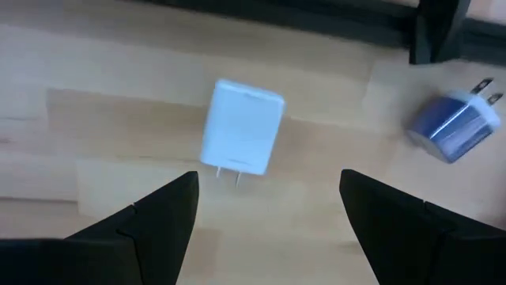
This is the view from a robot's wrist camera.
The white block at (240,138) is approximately 3.7 centimeters in width.
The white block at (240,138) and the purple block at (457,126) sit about 12.3 centimeters from each other.
